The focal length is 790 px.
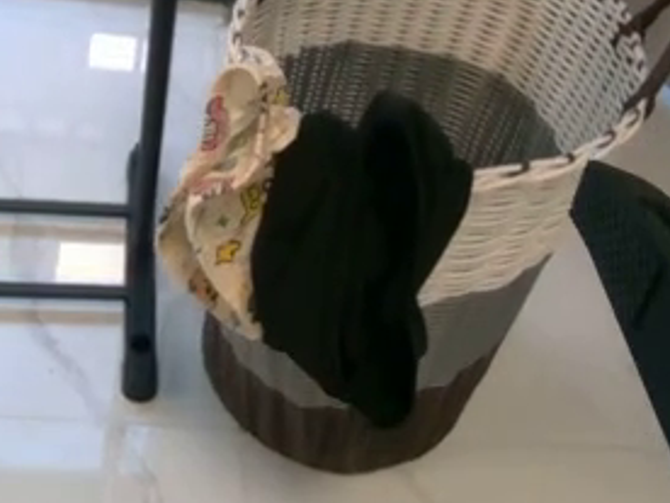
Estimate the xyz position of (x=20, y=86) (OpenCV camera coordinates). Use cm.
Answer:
(-49.1, -25.8, 116.1)

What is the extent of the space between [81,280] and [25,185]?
186 millimetres

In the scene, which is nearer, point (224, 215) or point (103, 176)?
point (224, 215)

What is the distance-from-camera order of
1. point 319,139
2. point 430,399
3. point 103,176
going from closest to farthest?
point 319,139
point 430,399
point 103,176

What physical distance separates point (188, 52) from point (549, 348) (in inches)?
29.81

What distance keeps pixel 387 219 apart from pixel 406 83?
1.739 ft

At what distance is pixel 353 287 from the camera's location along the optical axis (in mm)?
476

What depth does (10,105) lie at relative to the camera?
1.12 meters

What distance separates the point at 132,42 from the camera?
131.7 cm

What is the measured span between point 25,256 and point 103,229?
0.359 feet

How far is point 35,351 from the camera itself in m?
0.85

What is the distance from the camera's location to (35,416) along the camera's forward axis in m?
0.80

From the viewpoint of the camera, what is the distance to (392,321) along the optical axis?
1.637ft

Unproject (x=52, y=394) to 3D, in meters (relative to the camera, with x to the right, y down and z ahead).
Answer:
(-0.306, 0.156, 0.825)

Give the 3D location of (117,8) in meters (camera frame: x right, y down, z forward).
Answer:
(-0.397, -0.446, 1.377)

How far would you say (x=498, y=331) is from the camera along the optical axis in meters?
0.77

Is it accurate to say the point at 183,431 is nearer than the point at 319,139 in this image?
No

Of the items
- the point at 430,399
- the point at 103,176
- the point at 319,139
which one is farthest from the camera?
the point at 103,176

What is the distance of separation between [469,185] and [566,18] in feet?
1.45

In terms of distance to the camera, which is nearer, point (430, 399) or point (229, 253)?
point (229, 253)

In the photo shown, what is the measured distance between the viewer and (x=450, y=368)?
740 mm

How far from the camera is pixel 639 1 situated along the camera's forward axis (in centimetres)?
143.6
